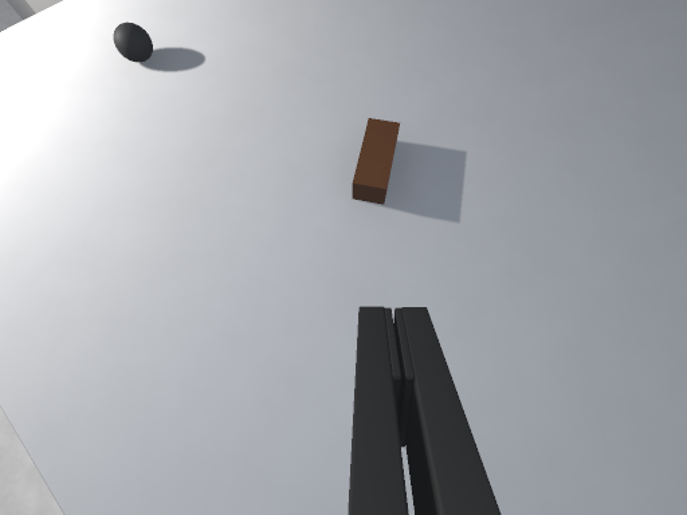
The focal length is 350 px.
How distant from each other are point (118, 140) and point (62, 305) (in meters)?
0.183

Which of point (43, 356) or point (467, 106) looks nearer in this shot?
point (43, 356)

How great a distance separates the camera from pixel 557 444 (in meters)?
0.258

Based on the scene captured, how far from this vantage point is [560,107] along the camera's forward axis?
386 mm

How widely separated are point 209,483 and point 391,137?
1.076ft

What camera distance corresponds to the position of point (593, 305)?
29.9 centimetres

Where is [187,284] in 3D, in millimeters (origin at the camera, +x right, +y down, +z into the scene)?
(-140, 25, 309)

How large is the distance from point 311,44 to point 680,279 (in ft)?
1.508

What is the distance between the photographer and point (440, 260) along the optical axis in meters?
0.316

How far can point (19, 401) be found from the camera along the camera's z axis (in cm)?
27.3

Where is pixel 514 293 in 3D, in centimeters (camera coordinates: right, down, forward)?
(15.0, 3.1, 30.4)

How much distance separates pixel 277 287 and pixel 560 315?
0.246m

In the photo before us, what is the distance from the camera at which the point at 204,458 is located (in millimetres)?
257

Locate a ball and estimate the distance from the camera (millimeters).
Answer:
[133, 42], 389 millimeters

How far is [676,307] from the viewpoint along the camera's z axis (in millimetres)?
297

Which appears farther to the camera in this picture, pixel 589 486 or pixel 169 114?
pixel 169 114

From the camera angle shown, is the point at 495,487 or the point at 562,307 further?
the point at 562,307

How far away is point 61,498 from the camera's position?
0.813 feet

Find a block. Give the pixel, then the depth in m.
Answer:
(375,161), 0.327 m
